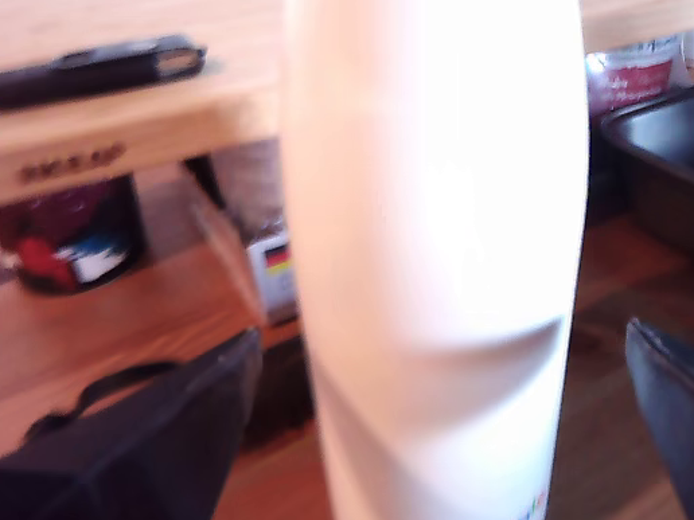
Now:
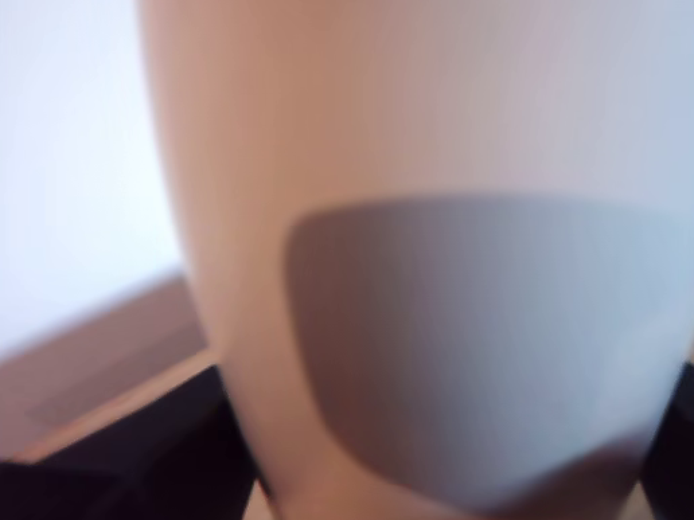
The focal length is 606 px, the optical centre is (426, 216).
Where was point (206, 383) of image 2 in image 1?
on the gripper
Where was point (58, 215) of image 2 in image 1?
out of view
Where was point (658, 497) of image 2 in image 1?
on the gripper
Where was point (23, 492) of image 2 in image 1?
on the gripper
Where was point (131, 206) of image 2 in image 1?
out of view
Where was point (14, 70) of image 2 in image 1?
out of view
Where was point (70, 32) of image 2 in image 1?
out of view
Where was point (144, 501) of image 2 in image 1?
on the gripper
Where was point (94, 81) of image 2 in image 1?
out of view
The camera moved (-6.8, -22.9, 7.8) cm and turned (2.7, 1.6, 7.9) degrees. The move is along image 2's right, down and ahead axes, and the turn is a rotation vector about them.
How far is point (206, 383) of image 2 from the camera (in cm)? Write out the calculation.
Same point in image 1: it moves with the camera, so can't triangulate
Estimated depth ≈ 10.4 cm
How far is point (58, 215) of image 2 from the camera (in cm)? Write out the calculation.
Same point in image 1: out of view, so can't triangulate
Estimated depth ≈ 37.3 cm
